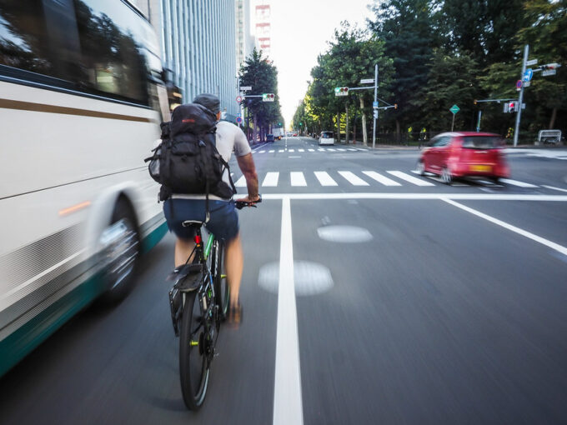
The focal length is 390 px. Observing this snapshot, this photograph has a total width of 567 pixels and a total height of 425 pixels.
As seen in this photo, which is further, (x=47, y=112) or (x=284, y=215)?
(x=284, y=215)

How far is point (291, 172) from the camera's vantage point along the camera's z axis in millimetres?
15667

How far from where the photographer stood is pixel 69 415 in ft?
7.31

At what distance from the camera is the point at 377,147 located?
43303 mm

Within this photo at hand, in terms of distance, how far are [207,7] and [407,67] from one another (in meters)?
28.4

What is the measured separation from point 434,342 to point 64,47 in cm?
365

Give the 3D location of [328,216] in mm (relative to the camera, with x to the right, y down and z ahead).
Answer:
(880, 73, 7717)

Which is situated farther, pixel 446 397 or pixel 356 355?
pixel 356 355

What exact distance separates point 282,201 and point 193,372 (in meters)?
7.26

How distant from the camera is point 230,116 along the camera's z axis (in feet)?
218

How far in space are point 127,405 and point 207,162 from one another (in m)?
1.54

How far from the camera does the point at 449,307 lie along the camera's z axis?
3.69 m

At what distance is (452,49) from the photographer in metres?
50.4

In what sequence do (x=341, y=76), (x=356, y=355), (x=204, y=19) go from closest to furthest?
1. (x=356, y=355)
2. (x=341, y=76)
3. (x=204, y=19)

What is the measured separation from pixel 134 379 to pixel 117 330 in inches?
30.5

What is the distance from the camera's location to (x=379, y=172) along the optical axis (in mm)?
15517

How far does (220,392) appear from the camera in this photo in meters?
2.44

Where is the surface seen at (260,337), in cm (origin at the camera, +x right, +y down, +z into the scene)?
(-18, 99, 313)

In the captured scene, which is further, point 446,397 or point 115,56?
point 115,56

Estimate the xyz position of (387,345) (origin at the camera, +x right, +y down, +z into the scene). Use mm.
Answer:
(784, 1008, 3014)

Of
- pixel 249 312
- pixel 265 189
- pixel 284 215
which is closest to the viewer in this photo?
pixel 249 312

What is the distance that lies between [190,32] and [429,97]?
1096 inches

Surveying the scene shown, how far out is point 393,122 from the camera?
51980mm
